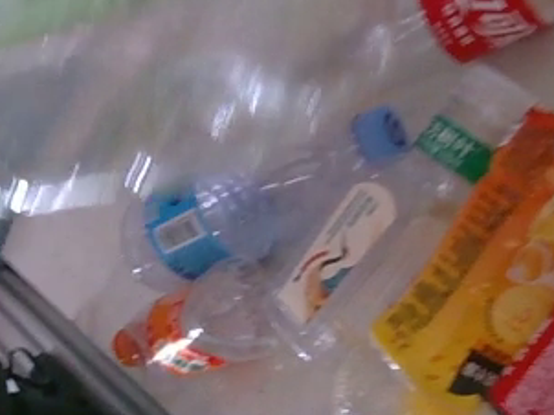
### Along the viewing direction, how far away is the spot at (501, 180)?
The distance from the camera to the spot at (501, 180) is 312 mm.

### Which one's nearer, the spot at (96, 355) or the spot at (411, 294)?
Out of the spot at (96, 355) and the spot at (411, 294), closest to the camera is the spot at (411, 294).

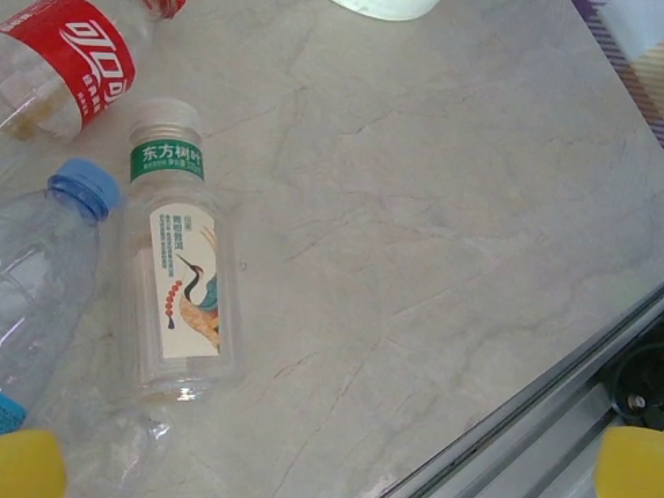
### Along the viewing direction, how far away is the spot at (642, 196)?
The distance from the camera to the spot at (642, 196) is 596 mm.

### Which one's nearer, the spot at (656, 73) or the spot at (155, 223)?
Out of the spot at (656, 73) and the spot at (155, 223), closest to the camera is the spot at (155, 223).

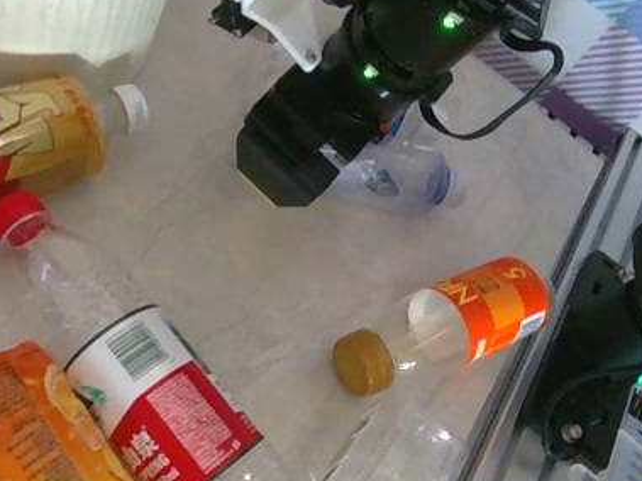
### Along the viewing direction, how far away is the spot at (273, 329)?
The distance from the camera to the spot at (273, 329) is 431 mm.

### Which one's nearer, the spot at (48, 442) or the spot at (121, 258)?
Out of the spot at (48, 442) and the spot at (121, 258), closest to the camera is the spot at (48, 442).

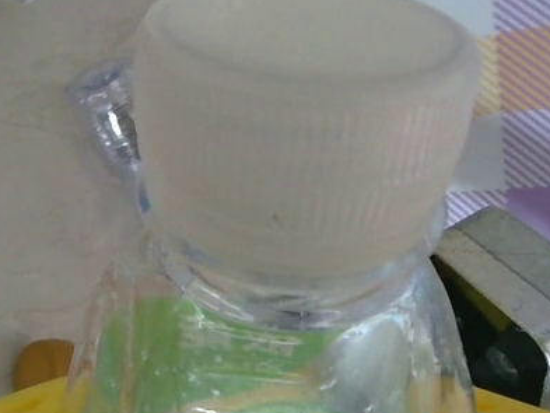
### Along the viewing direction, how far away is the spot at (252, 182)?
The distance from the camera to the spot at (252, 182) is 73 mm.

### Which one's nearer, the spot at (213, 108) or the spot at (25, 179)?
Out of the spot at (213, 108) and the spot at (25, 179), closest to the camera is the spot at (213, 108).

